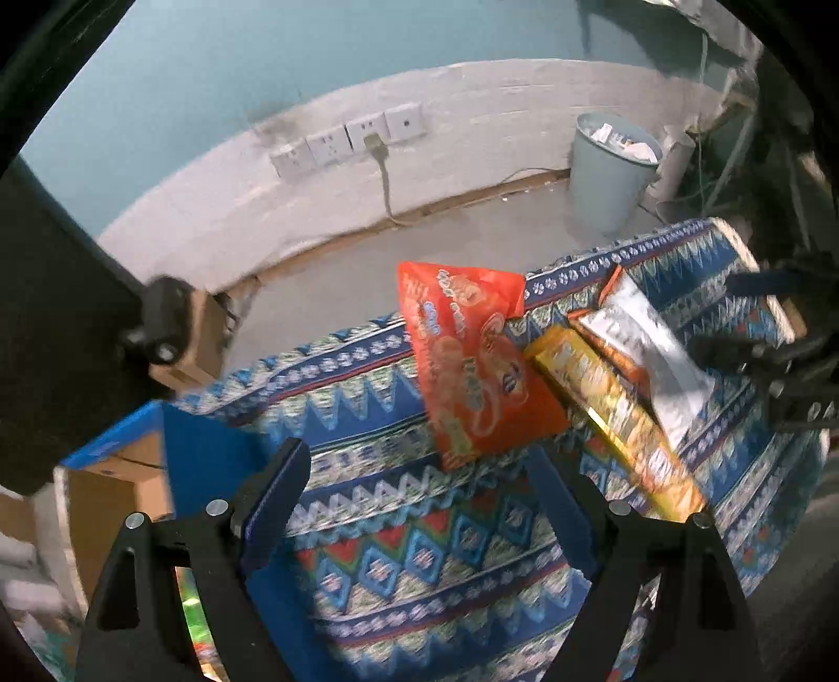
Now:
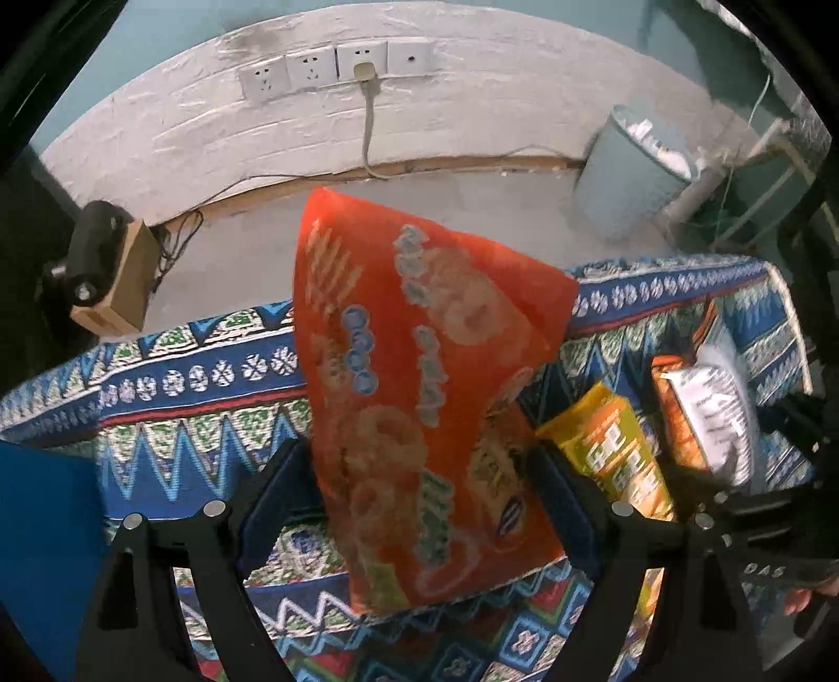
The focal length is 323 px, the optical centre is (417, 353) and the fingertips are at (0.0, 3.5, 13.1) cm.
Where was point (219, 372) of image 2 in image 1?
[358, 353]
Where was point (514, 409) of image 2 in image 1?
[506, 340]
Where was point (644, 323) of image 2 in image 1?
[587, 289]
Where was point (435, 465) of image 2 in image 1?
[466, 354]
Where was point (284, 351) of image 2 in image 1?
[394, 337]
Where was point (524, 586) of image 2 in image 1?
[544, 452]
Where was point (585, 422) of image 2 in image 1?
[550, 343]
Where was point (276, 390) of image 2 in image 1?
[392, 356]
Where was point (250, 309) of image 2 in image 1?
[367, 322]
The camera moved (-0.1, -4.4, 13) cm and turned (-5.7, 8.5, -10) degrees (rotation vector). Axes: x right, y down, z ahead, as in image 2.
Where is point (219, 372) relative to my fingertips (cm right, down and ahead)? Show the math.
In image 1: (358, 353)
Lens distortion: too large to triangulate
Depth ≈ 11.5 cm
Right of the camera ≈ -8.2 cm
Down from the camera ≈ 0.8 cm
From the fingertips = (right, down, depth) - fingertips = (-8.2, 0.8, 11.5) - (0.0, 3.5, 13.1) = (-8.2, -2.7, -1.6) cm
Would the fingertips close on that exact spot? no
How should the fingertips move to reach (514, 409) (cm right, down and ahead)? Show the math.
In image 1: (506, 340)
Lens distortion: small
Without the rotation = (506, 340) rotated by (5.7, -8.5, 10) degrees = (460, 320)
Parallax in y = 320 - 409 = -89 px
Pixels from centre = 320 - 353 = -33 px
Depth = (focal length · move down - pixels from centre · move ahead) / parallax = (323 · (-4.4) - (-33) · 13) / (-89) = (-1421.2 - (-429)) / (-89) = -992.2 / (-89) = 11.1 cm
Right of the camera ≈ 3.5 cm
Down from the camera ≈ 2.0 cm
From the fingertips = (right, down, depth) - fingertips = (3.5, 2.0, 11.1) - (0.0, 3.5, 13.1) = (3.5, -1.5, -2.0) cm
Would the fingertips close on that exact spot? no
